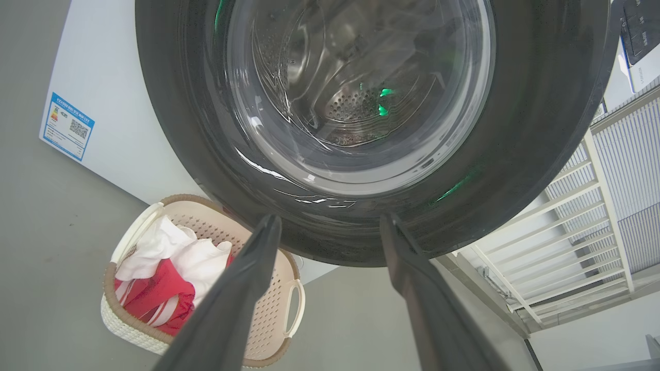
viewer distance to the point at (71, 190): 0.441 m.
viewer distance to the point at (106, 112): 0.379 m.
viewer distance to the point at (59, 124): 0.389 m.
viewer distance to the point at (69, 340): 0.351 m.
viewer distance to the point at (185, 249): 0.427 m.
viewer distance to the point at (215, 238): 0.505 m.
